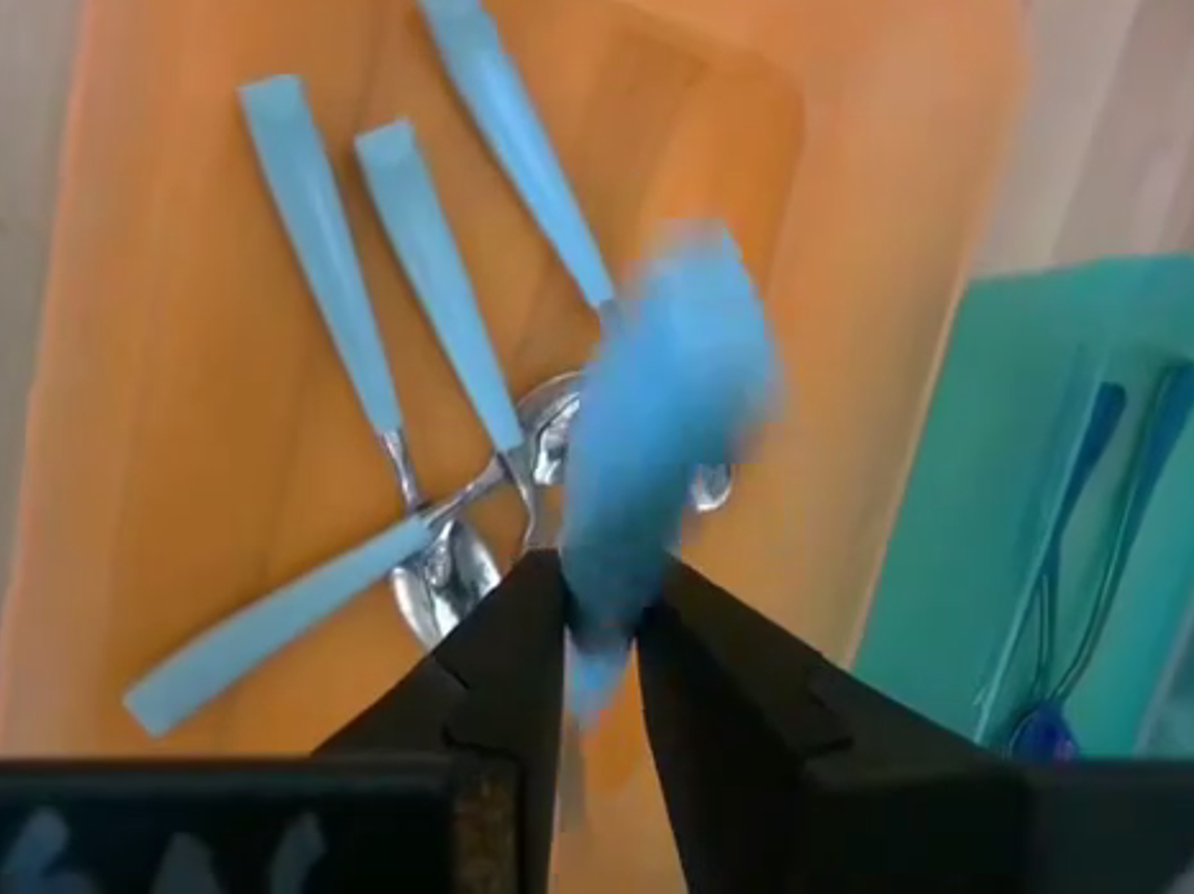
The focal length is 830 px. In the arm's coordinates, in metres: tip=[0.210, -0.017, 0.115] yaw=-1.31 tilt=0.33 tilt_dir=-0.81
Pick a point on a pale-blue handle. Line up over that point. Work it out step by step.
Pale-blue handle: pixel (288, 139)
Where the gripper would land: (431, 429)
Error right in the image ~ -0.034 m
Error up in the image ~ 0.073 m
Image right, in the arm's axes = (cos(yaw), sin(yaw)) = (cos(-1.31), sin(-1.31)) = (0.258, -0.966)
Image up, in the arm's axes = (-sin(yaw), cos(yaw)) = (0.966, 0.258)
Move = error right * image right + error up * image up = -0.034 * (0.258, -0.966) + 0.073 * (0.966, 0.258) = (0.062, 0.052) m
Goal = tip + move = (0.210, -0.017) + (0.062, 0.052) = (0.272, 0.035) m
Length of the move = sqrt(0.062**2 + 0.052**2) = 0.081 m
Lined up before the move (within 0.02 m)? 0.081 >= 0.02, so no
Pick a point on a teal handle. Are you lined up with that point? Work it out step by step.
Teal handle: pixel (270, 623)
Where the gripper would land: (431, 429)
Error right in the image ~ -0.045 m
Error up in the image ~ -0.049 m
Image right, in the arm's axes = (cos(yaw), sin(yaw)) = (cos(-1.31), sin(-1.31)) = (0.258, -0.966)
Image up, in the arm's axes = (-sin(yaw), cos(yaw)) = (0.966, 0.258)
Move = error right * image right + error up * image up = -0.045 * (0.258, -0.966) + (-0.049) * (0.966, 0.258) = (-0.059, 0.031) m
Goal = tip + move = (0.210, -0.017) + (-0.059, 0.031) = (0.151, 0.014) m
Length of the move = sqrt((-0.059)**2 + 0.031**2) = 0.067 m
Lined up (within 0.02 m)? 0.067 >= 0.02, so no
